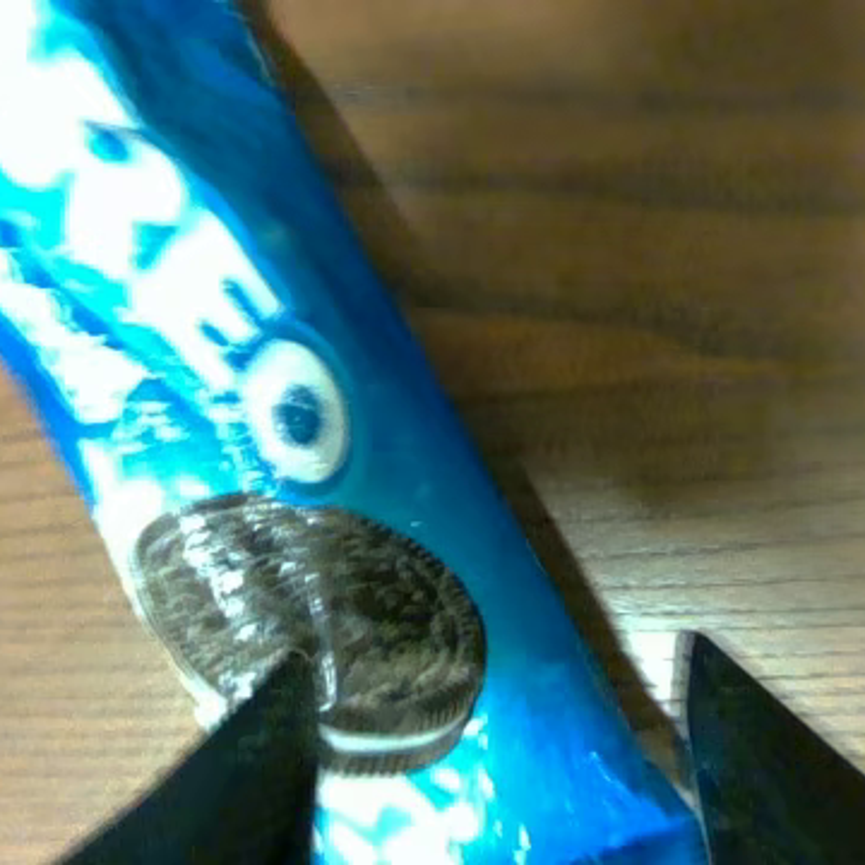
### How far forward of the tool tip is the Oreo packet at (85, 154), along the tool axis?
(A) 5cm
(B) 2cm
B

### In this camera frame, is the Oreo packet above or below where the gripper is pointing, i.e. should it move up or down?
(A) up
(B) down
A

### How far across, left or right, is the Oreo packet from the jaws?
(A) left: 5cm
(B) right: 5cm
A

